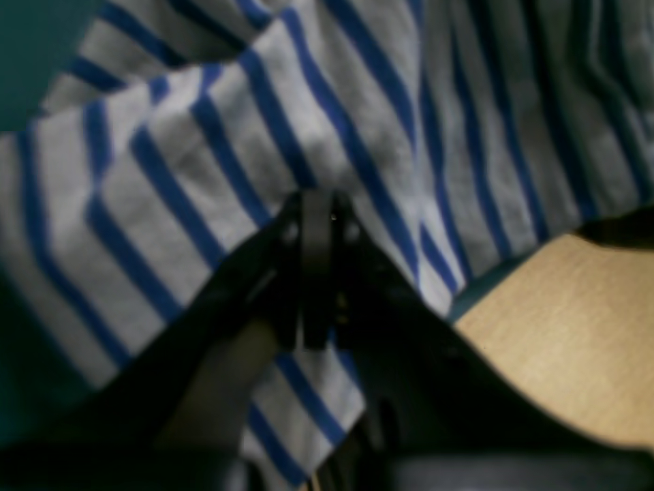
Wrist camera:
the spot at pixel (591, 387) camera distance:
1059 millimetres.
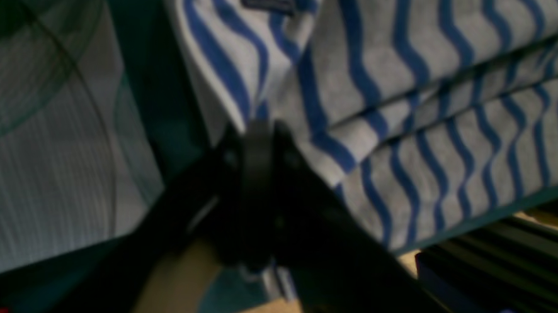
the spot at pixel (488, 100) camera distance:
199 millimetres.
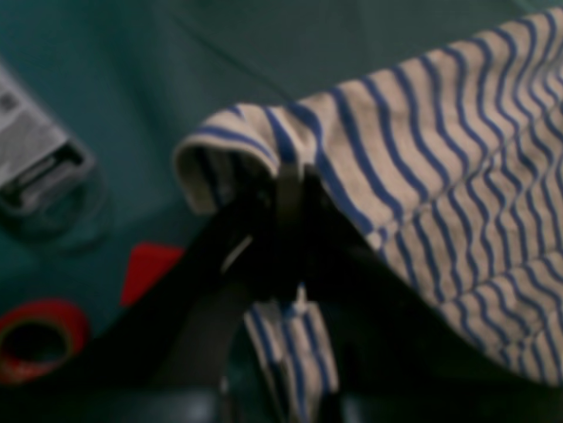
the spot at pixel (504, 239) camera distance:
246 millimetres.
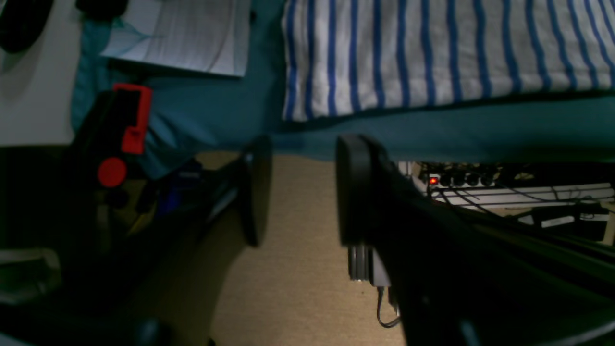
the spot at pixel (120, 57) camera distance:
208 millimetres.
